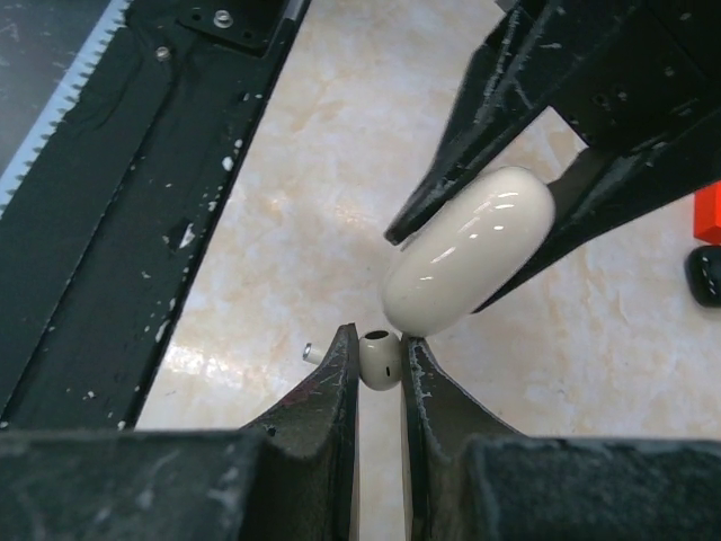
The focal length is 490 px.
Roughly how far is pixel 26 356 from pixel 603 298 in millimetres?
390

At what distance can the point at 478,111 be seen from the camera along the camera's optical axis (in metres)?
0.15

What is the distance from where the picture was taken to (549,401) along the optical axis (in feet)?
1.10

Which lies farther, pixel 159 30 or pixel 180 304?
pixel 159 30

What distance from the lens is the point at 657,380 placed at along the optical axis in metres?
0.35

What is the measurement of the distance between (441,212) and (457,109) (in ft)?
0.18

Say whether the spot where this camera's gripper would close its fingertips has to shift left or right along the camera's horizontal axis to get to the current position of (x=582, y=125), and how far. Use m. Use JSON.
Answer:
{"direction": "right", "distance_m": 0.067}

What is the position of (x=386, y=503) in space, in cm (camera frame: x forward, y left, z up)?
(29.8, -1.7, -14.4)

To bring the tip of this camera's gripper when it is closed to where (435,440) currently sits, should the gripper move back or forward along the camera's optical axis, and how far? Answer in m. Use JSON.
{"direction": "back", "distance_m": 0.080}

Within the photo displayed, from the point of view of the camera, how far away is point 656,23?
116 millimetres

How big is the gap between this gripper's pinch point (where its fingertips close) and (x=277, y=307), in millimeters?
191

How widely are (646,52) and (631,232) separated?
0.31 meters

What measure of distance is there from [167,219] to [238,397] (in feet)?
0.42

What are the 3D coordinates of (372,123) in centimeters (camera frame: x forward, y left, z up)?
(38.9, -1.0, 11.7)

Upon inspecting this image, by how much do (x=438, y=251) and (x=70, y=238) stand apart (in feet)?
0.94

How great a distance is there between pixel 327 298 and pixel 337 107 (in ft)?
0.51

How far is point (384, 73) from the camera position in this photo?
407 mm

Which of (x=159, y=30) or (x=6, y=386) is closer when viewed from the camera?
(x=6, y=386)

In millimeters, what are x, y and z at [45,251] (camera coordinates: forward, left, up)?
(314, 193, 11)

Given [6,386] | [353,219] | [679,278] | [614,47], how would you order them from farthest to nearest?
[679,278] → [353,219] → [6,386] → [614,47]

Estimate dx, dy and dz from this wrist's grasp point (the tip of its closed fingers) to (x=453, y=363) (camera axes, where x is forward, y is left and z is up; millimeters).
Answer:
(185, -57, -43)

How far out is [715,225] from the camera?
380 millimetres

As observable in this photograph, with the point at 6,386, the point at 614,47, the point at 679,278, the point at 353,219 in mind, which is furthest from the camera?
the point at 679,278

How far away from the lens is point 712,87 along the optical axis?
0.11 m

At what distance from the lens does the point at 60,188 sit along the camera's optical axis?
328 mm

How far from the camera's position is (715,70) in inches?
4.47

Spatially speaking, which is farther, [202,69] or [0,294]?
[202,69]
